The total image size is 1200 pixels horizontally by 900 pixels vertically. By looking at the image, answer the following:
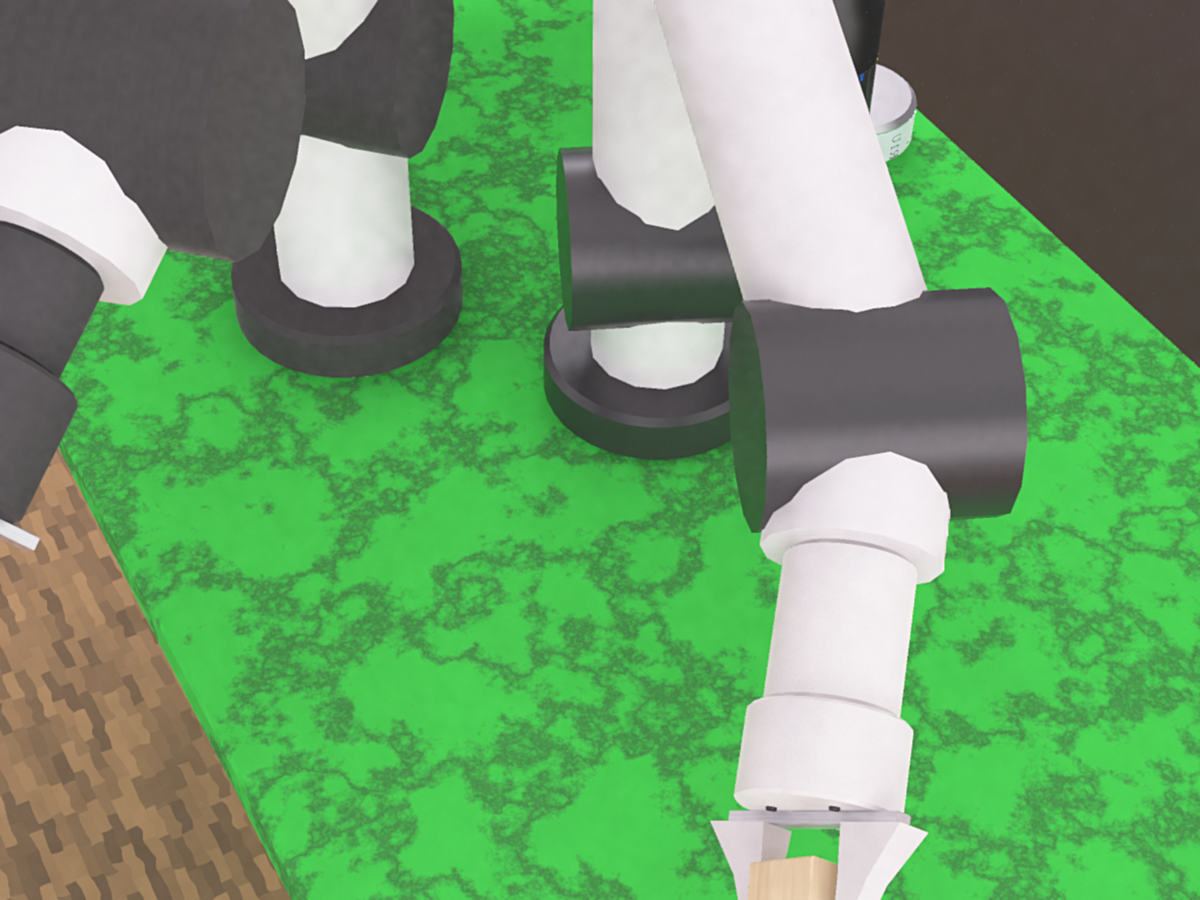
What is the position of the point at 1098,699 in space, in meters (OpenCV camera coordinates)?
(0.266, 0.133, 1.085)

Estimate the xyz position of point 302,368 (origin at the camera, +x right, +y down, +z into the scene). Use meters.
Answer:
(-0.182, -0.050, 1.241)

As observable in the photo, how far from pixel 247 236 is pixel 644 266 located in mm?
335

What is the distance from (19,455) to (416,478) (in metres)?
0.442

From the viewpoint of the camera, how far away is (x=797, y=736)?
0.827 metres

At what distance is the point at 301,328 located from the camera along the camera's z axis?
1226 millimetres

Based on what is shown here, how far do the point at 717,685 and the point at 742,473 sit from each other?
198 mm

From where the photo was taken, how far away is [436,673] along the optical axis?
1090 millimetres

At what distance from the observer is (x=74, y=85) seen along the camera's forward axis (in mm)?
768

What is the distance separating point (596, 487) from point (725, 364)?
109 mm

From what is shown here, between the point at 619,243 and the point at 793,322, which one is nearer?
the point at 793,322

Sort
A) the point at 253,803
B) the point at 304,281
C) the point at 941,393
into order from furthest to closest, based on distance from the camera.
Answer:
1. the point at 304,281
2. the point at 253,803
3. the point at 941,393

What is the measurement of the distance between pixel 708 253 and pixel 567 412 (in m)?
0.147

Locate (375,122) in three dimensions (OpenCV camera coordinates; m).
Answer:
(-0.123, -0.180, 1.114)

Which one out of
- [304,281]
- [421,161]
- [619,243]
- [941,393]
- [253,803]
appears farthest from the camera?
[421,161]

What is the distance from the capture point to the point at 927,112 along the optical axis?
6.263 feet

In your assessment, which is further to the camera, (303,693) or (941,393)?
(303,693)

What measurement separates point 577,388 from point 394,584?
163 mm

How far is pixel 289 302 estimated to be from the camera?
1.243 m

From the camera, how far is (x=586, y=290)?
111.9cm

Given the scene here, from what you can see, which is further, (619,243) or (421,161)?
(421,161)

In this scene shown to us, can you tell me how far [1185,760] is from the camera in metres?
1.058

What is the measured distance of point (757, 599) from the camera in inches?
44.47
